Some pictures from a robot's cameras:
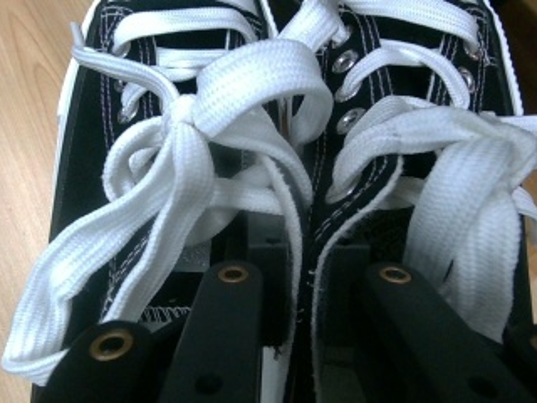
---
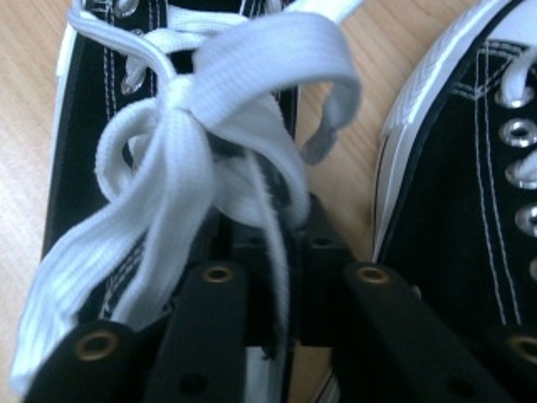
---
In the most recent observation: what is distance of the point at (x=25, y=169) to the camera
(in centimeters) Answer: 13.7
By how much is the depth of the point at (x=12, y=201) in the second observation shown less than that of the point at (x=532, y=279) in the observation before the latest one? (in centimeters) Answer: 8.5
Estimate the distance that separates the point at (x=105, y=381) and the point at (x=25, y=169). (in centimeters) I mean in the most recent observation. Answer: 12.2
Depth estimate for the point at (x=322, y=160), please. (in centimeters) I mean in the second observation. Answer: 16.1
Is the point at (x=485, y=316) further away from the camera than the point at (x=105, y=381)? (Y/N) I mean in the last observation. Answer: Y
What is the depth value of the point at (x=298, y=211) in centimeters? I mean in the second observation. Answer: 9.4
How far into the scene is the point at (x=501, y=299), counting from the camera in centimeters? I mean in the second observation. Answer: 9.4
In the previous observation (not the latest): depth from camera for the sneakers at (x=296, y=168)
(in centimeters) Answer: 9.4
